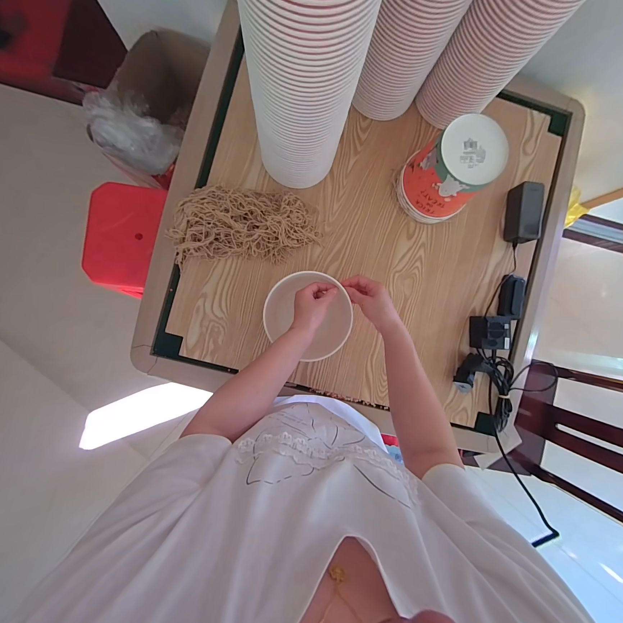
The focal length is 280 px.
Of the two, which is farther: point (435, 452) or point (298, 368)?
point (298, 368)

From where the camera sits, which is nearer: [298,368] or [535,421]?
[298,368]

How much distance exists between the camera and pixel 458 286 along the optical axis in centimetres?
67.5

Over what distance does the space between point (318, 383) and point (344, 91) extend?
1.809ft

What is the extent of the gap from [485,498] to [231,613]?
1.898m

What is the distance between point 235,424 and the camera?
1.296ft

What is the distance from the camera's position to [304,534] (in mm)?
231

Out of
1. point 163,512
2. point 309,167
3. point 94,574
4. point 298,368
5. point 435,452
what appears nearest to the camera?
point 94,574

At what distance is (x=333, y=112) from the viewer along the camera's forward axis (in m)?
0.461

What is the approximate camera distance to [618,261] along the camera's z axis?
59.74 inches

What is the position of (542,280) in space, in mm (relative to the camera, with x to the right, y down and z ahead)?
(578, -79, 694)

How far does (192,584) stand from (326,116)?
1.904 feet

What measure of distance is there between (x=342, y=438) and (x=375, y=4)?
1.711 ft

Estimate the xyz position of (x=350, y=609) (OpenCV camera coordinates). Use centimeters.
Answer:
(2.7, 21.1, 19.7)

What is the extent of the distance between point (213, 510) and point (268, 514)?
0.046 metres

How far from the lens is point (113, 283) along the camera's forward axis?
844mm

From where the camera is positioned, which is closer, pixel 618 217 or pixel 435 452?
pixel 435 452

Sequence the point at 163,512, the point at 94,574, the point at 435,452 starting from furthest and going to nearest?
the point at 435,452 > the point at 163,512 > the point at 94,574

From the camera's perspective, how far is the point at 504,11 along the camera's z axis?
43.9 centimetres

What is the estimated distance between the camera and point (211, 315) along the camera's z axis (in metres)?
0.622

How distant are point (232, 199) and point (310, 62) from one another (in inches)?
11.24

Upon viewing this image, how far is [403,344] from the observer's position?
46.5cm

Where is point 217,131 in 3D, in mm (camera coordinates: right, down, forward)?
(-214, -409, 630)
